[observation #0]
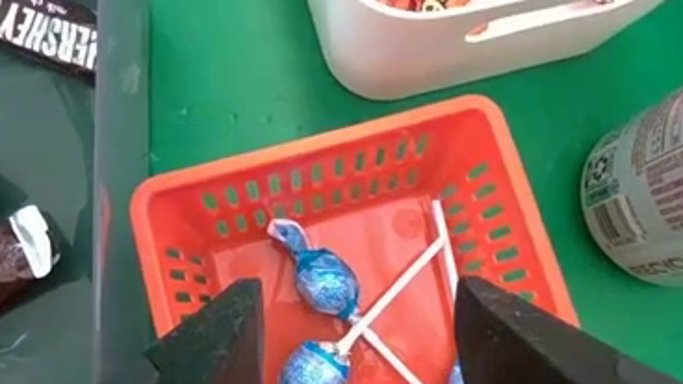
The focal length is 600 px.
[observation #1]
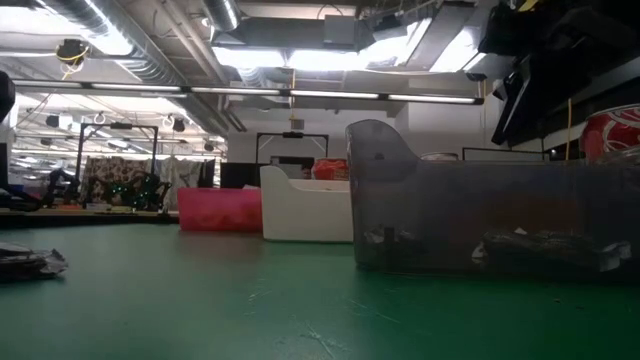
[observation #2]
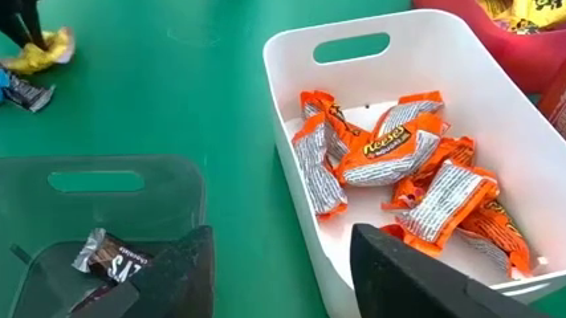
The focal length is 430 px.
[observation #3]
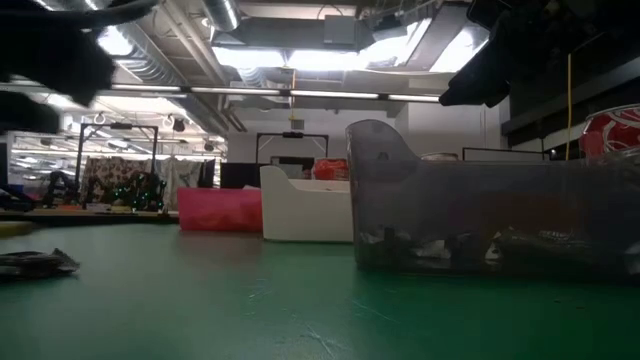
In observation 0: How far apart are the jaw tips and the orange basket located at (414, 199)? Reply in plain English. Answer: The orange basket located at (414, 199) is located 0.125 m from the end effector's fingertips.
